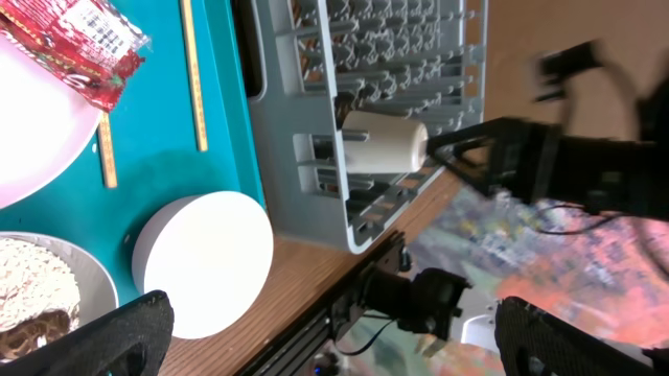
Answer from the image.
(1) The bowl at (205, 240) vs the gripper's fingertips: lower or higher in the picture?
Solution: higher
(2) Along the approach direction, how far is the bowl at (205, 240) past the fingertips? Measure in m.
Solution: 0.179m
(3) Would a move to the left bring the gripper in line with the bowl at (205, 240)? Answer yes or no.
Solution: yes
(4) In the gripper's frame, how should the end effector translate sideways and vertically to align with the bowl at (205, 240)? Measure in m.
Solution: left 0.115m; down 0.102m
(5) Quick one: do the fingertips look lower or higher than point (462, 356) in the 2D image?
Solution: higher
